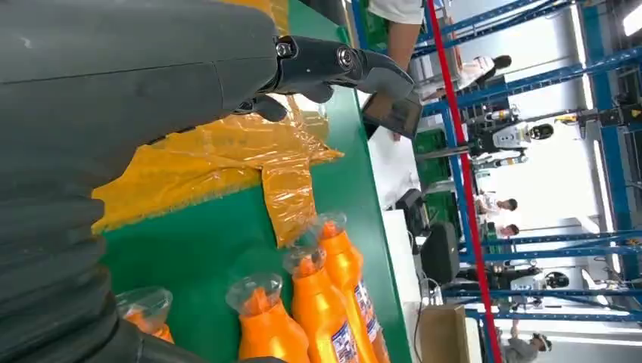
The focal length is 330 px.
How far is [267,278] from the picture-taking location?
370 mm

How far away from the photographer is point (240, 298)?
1.127 feet

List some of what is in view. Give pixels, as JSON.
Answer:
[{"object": "crinkled sheet", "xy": [219, 159]}]
